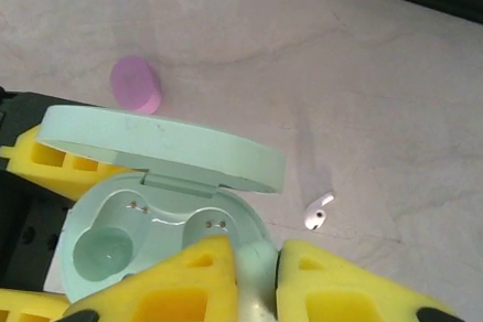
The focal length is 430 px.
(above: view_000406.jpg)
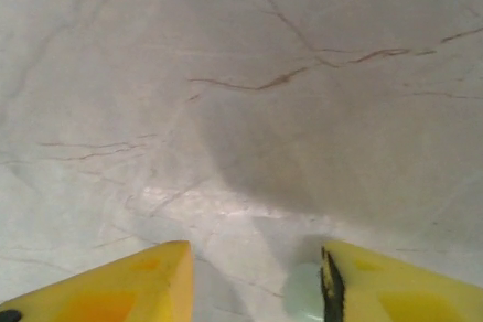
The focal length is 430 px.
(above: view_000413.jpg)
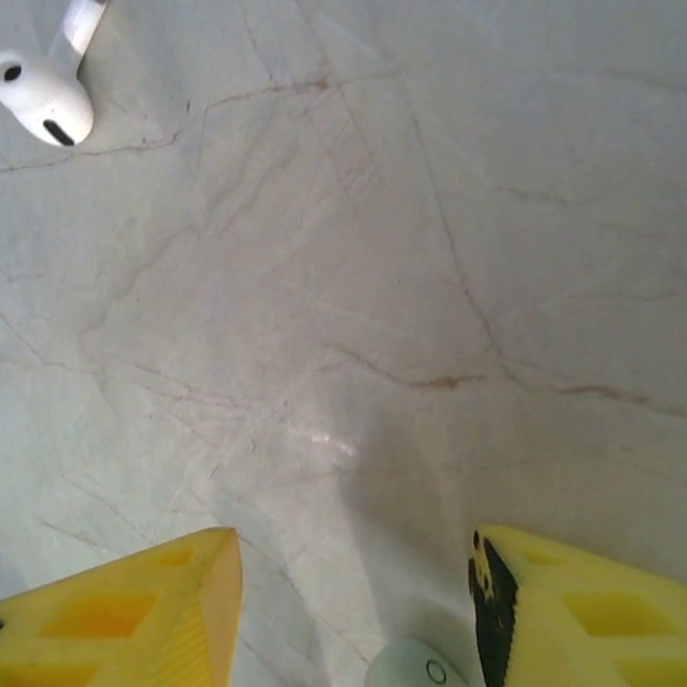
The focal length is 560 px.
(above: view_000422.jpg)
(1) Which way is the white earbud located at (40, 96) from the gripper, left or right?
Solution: Left
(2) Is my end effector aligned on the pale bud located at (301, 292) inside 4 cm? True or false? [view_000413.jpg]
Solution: True
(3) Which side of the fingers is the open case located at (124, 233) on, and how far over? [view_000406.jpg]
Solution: Left: 3.2 cm
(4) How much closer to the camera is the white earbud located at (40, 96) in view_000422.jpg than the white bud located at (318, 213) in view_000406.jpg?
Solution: 22.5 cm
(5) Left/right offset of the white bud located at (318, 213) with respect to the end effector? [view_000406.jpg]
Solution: Right: 5.1 cm
